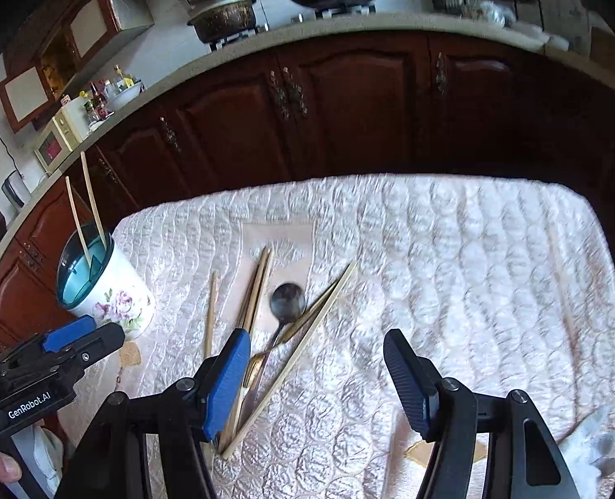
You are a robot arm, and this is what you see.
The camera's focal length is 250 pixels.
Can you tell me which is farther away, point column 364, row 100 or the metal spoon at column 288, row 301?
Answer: Point column 364, row 100
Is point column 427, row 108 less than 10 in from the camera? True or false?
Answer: False
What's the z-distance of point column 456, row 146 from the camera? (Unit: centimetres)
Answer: 64.4 cm
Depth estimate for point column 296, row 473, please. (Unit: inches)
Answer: 5.8 in
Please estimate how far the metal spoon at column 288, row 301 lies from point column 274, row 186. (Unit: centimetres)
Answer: 15.7 cm
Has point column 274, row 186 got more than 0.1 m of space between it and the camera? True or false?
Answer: True
